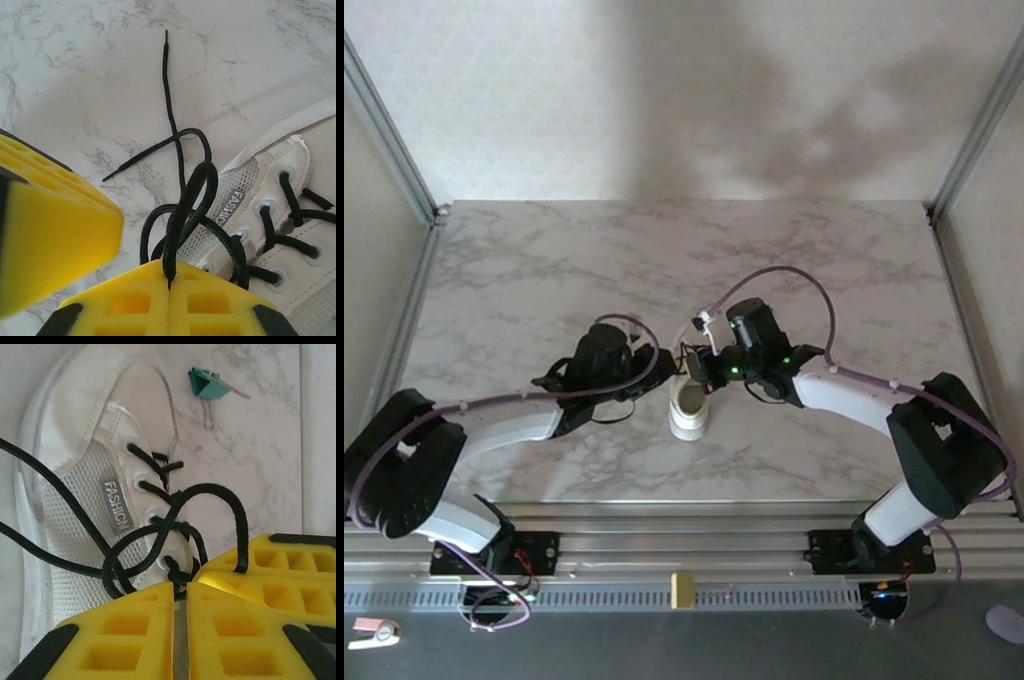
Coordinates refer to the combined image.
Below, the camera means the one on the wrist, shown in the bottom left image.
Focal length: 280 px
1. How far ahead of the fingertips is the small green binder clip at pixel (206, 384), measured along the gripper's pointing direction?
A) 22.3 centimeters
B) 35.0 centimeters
A) 22.3 centimeters
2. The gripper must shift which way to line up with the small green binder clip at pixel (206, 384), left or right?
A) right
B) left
A) right
